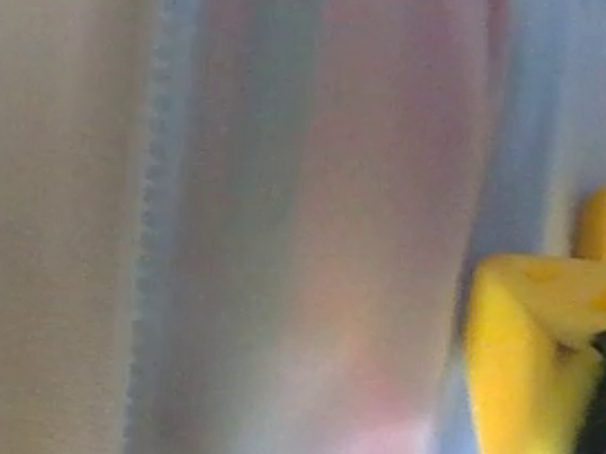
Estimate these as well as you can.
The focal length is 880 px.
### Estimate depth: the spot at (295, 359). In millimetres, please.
102 mm.

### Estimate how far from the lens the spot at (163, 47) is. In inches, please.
3.3 in.

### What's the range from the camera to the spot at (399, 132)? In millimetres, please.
108 mm.

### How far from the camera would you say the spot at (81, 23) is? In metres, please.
0.079 m.

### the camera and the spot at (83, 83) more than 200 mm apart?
No.

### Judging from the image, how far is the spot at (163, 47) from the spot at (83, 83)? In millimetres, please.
9 mm.

